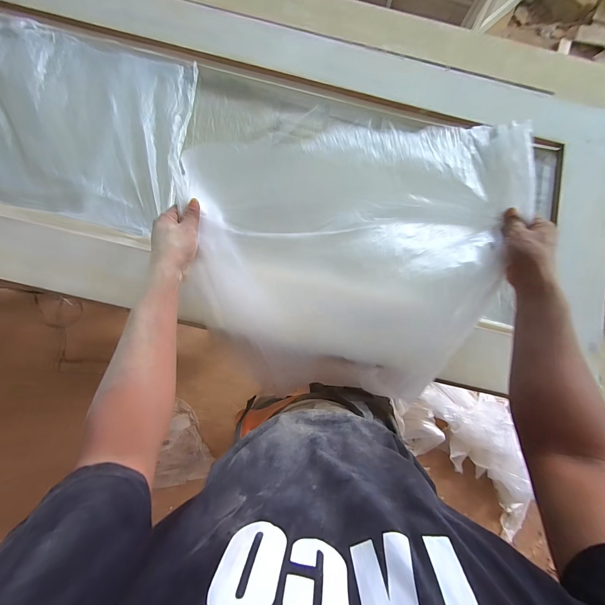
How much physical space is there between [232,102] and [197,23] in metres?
0.16

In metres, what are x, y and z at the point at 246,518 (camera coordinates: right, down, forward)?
(-0.048, 0.185, 0.236)

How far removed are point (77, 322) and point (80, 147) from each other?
119.7 cm

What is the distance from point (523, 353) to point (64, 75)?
0.96 m

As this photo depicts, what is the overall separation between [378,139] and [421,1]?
173.5cm

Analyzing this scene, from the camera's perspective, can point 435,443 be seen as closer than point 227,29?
No

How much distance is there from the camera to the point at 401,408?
1.26m

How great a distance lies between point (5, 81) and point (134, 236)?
0.40 m

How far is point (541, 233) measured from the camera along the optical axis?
0.40 metres

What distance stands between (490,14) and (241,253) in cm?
246.6

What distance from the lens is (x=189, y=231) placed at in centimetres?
39.8

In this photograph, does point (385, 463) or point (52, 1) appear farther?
point (52, 1)

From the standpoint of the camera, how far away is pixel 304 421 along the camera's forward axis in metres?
0.42

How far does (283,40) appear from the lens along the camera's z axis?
1.878 ft

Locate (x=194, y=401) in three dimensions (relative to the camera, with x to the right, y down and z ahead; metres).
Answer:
(-0.526, 0.482, 1.338)

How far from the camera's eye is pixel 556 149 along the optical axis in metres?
0.61

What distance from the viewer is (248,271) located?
0.43 meters

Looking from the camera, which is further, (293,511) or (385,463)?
(385,463)

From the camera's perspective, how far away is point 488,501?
4.432ft

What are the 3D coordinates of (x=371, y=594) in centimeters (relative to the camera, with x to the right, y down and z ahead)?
(4.5, 19.3, 18.2)

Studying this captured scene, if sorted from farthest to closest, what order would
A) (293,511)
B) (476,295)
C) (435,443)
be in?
(435,443) → (476,295) → (293,511)

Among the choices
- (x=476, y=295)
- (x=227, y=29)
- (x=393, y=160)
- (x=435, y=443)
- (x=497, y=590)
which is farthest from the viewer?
(x=435, y=443)

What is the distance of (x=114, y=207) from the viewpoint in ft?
1.72
